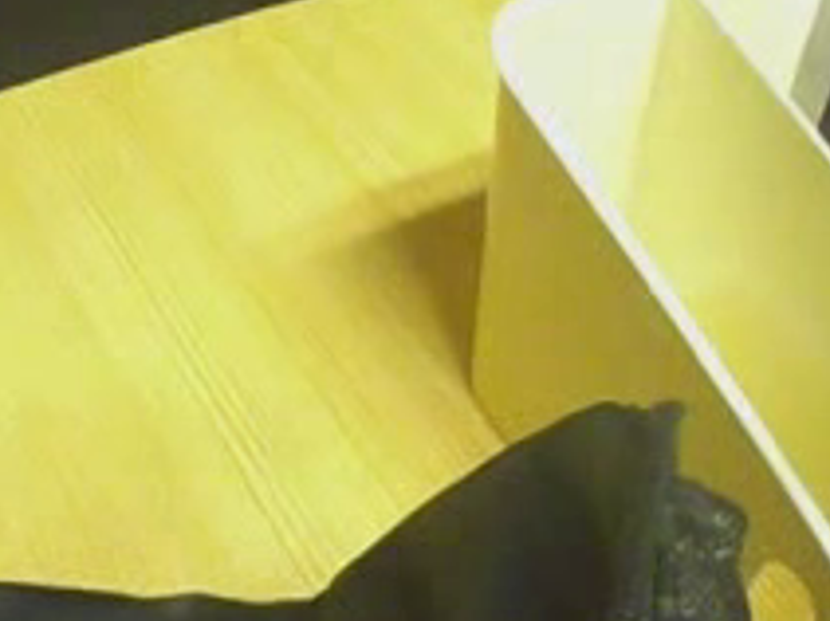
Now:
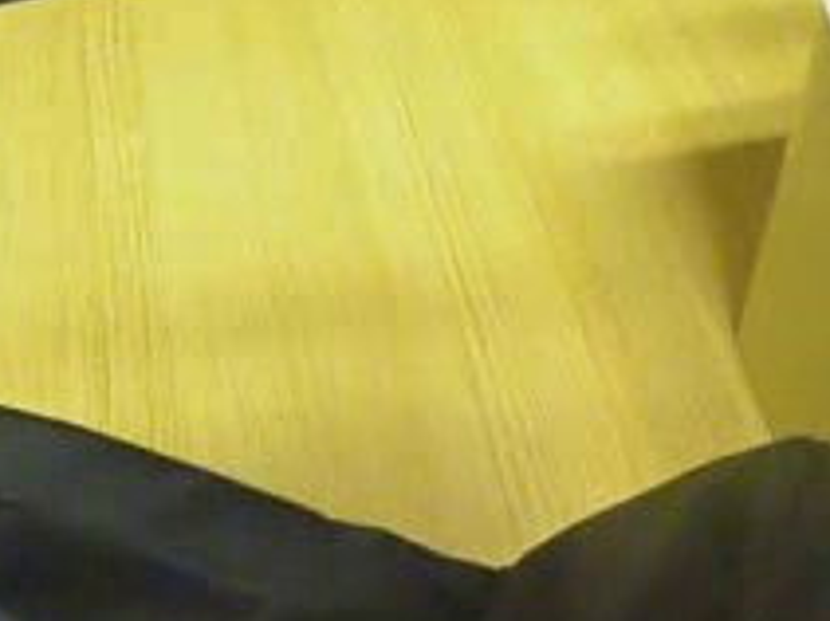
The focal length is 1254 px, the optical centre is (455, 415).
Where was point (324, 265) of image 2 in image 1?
[74, 396]
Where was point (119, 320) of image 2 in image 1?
out of view
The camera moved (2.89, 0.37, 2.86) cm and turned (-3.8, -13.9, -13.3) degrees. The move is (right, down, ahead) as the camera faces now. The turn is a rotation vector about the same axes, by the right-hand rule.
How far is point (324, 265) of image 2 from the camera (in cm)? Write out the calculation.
Match in image 1: (74, 396)
Lens distortion: too large to triangulate
Estimated depth ≈ 49.9 cm
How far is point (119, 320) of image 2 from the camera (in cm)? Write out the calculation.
Match in image 1: out of view, so can't triangulate
Estimated depth ≈ 48.6 cm
